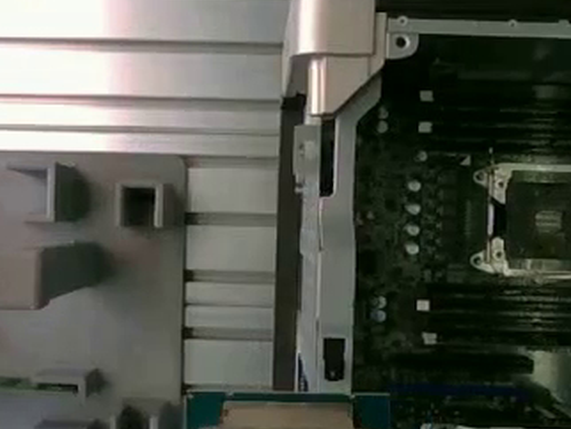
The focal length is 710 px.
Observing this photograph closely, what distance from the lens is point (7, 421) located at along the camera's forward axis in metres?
0.475

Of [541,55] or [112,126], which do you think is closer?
[541,55]

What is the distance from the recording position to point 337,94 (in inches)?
12.80

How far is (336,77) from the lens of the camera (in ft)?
1.066

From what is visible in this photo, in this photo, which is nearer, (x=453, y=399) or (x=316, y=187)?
(x=316, y=187)

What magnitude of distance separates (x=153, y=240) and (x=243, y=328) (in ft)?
0.288

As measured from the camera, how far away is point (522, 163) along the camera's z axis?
476mm

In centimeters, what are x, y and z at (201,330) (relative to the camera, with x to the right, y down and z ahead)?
(-5.9, 8.1, 49.0)

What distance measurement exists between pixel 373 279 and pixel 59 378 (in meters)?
0.218

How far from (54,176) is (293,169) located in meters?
0.155

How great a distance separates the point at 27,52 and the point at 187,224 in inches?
6.49

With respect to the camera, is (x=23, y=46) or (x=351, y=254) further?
(x=23, y=46)

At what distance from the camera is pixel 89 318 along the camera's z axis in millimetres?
478

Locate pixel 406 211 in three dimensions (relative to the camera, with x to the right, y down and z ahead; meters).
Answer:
(0.079, -0.002, 0.468)

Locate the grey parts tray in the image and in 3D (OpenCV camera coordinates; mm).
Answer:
(91, 319), at (-134, 73, 478)

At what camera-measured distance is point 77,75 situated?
1.591ft

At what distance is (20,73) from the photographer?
484mm

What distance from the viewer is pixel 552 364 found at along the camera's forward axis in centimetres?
47.6
